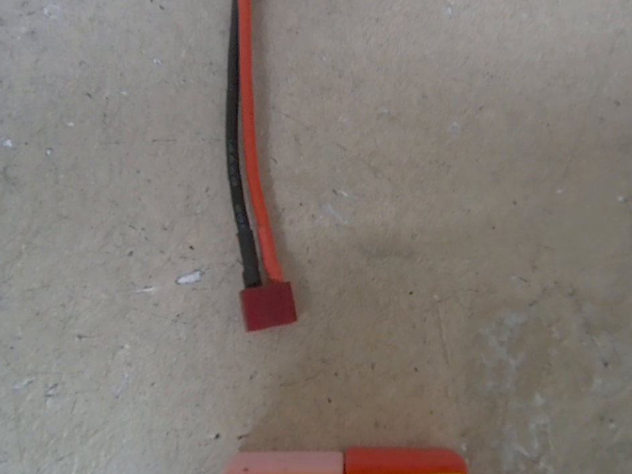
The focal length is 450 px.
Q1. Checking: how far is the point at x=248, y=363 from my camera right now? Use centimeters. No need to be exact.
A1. Looks like 12 cm.

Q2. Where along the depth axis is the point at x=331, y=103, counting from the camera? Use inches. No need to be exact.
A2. 5 in or so.

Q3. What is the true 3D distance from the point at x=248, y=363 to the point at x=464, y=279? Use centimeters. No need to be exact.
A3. 6 cm

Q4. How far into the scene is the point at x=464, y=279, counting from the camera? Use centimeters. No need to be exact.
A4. Depth: 13 cm.

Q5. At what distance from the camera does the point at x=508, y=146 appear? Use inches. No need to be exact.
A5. Somewhere near 5 in.

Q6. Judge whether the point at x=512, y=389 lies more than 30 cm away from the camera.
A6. no

